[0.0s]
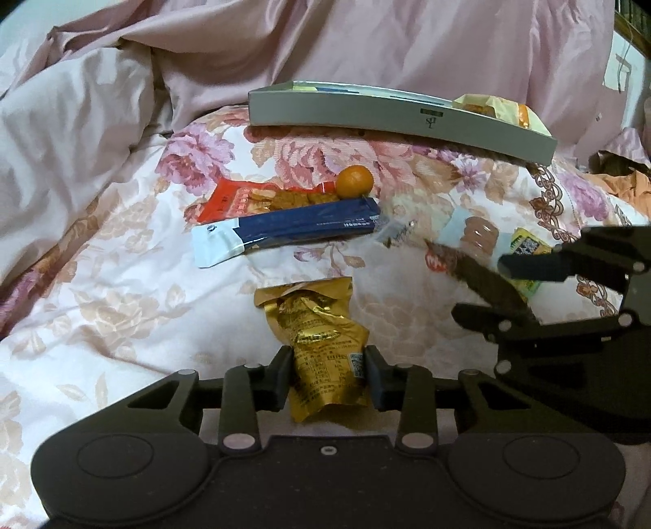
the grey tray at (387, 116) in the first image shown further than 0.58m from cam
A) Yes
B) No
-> B)
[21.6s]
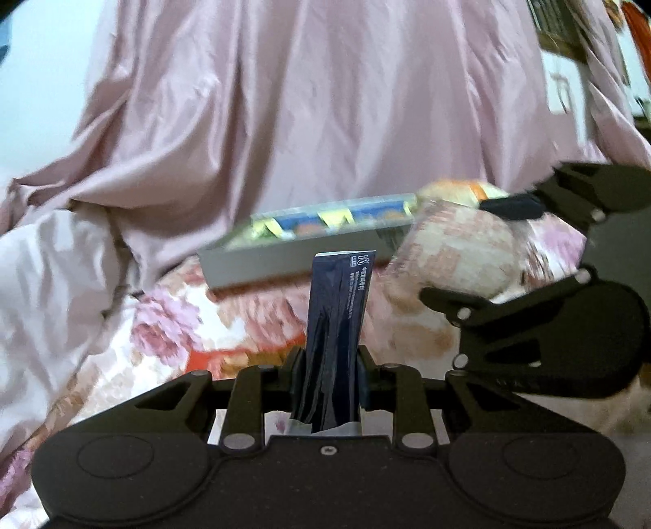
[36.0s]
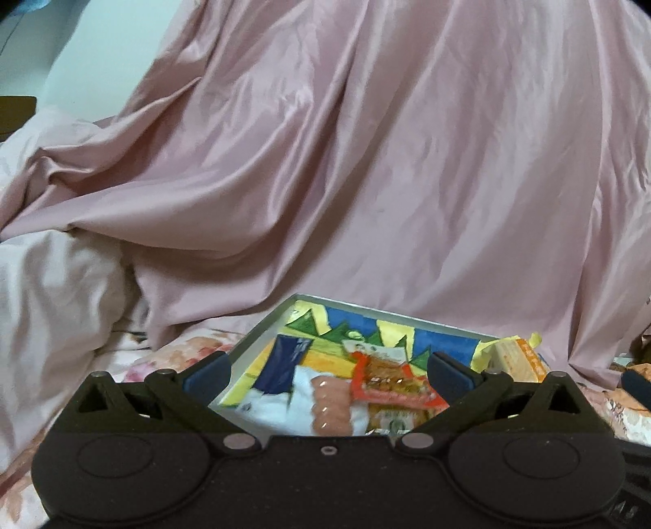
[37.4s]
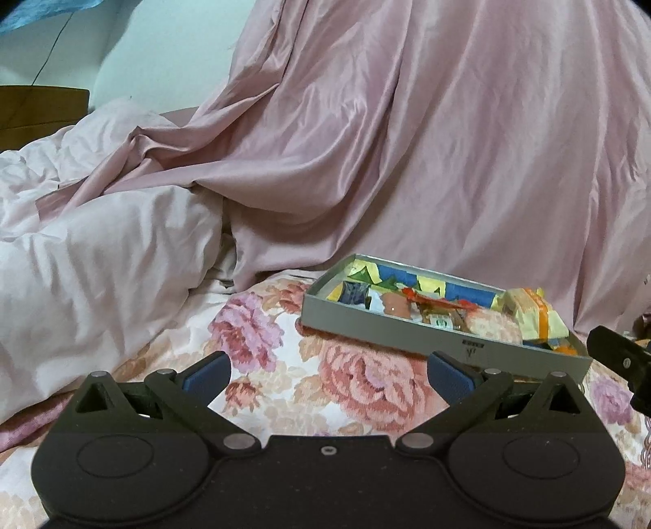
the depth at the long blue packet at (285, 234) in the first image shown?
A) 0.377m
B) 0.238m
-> B)
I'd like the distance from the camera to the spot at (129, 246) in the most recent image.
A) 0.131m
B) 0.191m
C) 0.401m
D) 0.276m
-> D)
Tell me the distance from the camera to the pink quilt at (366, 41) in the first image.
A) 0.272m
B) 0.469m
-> B)
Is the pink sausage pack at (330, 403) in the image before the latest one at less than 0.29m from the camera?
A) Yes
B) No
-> A)
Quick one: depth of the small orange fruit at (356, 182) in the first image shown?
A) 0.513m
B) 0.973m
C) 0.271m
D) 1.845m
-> C)
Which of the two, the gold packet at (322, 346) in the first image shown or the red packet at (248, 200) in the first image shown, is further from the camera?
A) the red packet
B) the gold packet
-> A)
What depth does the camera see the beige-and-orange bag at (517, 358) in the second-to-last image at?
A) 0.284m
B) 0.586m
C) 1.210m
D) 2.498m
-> A)
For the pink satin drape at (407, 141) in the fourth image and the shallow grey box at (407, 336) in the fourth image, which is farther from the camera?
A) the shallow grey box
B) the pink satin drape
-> B)
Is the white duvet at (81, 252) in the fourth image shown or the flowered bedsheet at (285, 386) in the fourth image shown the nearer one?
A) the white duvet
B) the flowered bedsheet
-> A)
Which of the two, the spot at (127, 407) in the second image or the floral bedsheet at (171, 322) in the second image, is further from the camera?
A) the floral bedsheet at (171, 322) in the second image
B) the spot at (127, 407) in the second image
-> A)
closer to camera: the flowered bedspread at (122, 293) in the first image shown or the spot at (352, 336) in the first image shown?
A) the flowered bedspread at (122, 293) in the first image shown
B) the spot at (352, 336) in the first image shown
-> B)
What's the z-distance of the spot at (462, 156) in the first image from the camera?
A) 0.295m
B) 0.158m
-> A)
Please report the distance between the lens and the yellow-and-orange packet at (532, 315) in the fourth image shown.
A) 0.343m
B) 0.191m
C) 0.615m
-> A)
